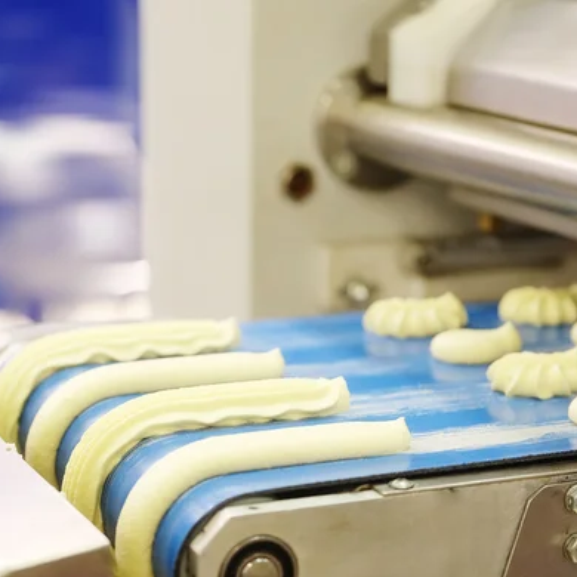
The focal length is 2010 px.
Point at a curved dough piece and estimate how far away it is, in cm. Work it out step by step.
Position in the image: (190, 417)
Edge pixels: (68, 462), (343, 379)
Span in pixels = √((343 − 68)² + (462 − 379)²) = 287 px
True span ≈ 13.0 cm
Distance from the camera = focal length × true span ÷ span in pixels = 2010 × 13.0 ÷ 287 = 91.0 cm
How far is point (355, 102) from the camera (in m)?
1.230
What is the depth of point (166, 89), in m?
1.232
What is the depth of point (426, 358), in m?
1.035
